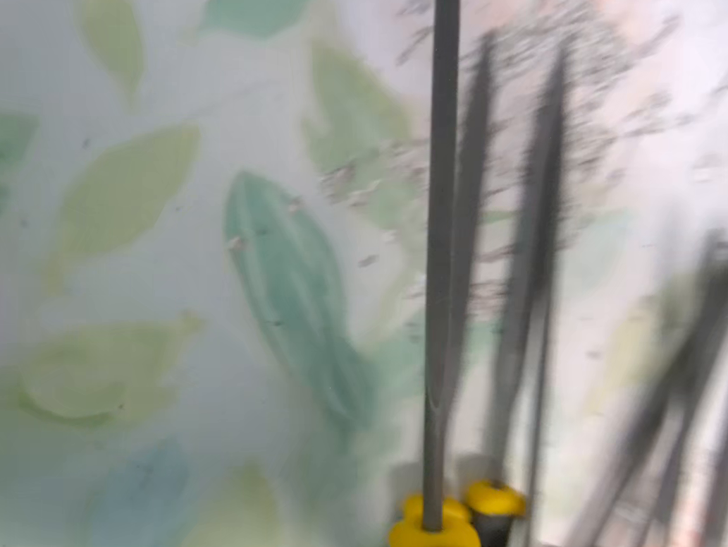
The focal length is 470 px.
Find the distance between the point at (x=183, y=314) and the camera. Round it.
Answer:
12 cm
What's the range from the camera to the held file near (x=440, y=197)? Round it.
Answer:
12 cm
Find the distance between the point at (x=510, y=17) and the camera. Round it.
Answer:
12 cm
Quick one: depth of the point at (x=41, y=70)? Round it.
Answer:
11 cm
